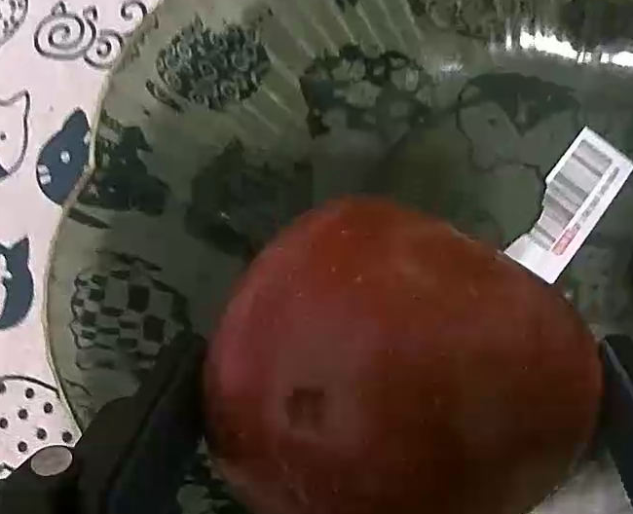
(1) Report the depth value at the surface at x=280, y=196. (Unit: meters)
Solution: 0.175 meters.
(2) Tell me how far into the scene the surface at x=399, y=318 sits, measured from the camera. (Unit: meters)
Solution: 0.086 meters.
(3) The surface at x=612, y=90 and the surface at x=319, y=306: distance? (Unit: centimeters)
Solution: 13.7 centimeters.
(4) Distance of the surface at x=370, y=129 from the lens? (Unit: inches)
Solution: 7.0 inches.
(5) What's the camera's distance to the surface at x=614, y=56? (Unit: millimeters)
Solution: 171 millimeters.
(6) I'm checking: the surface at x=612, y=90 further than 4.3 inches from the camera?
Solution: Yes.
